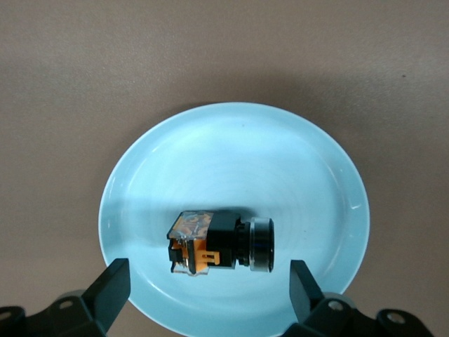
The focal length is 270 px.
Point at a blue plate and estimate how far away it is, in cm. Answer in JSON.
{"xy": [248, 158], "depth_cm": 18.8}
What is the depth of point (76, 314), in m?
0.098
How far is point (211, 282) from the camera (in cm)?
21.9
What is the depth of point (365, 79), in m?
0.177
